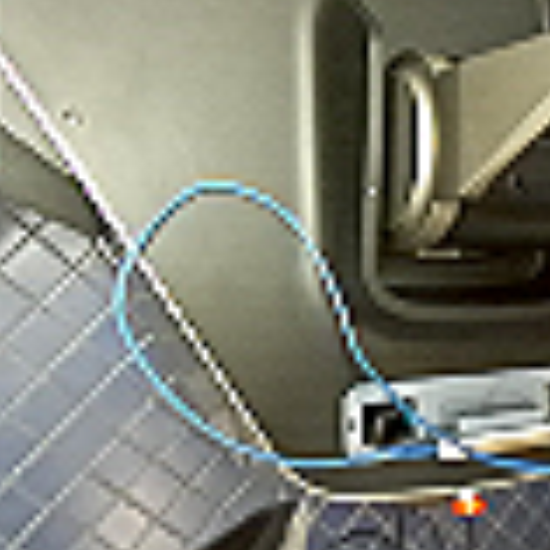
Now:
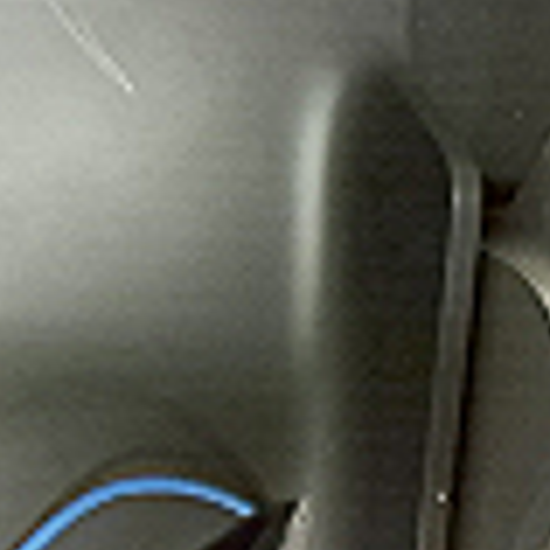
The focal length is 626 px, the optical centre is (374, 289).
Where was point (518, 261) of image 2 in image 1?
[405, 76]
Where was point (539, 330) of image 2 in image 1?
[410, 96]
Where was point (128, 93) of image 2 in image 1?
[214, 5]
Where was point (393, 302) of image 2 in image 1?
[347, 100]
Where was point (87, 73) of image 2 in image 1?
out of view
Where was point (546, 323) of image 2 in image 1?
[412, 91]
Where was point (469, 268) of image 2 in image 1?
[382, 76]
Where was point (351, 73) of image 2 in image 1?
out of view
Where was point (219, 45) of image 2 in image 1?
out of view
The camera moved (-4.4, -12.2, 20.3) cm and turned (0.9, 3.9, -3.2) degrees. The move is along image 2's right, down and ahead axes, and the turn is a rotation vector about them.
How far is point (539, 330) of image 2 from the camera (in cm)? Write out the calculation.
Same point in image 1: (410, 96)
Lens distortion: small
Corrected for the turn = (410, 96) rotated by (-0.9, -3.9, 3.2) degrees = (378, 108)
Disparity in y = 108 - 330 = -222 px
Pixels from centre = 108 - 289 = -181 px
Depth = (focal length * move down - pixels from centre * move ahead) / disparity = (626 * (-12.2) - (-181) * 20.3) / (-222) = (-7637.2 - (-3674.3)) / (-222) = -3962.9 / (-222) = 17.9 cm
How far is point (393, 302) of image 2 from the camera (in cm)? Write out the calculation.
Same point in image 1: (347, 100)
Lens distortion: small
Corrected for the turn = (347, 100) rotated by (-0.9, -3.9, 3.2) degrees = (315, 107)
Disparity in y = 107 - 302 = -195 px
Pixels from centre = 107 - 289 = -182 px
Depth = (focal length * move down - pixels from centre * move ahead) / disparity = (626 * (-12.2) - (-182) * 20.3) / (-195) = (-7637.2 - (-3694.6)) / (-195) = -3942.6 / (-195) = 20.2 cm
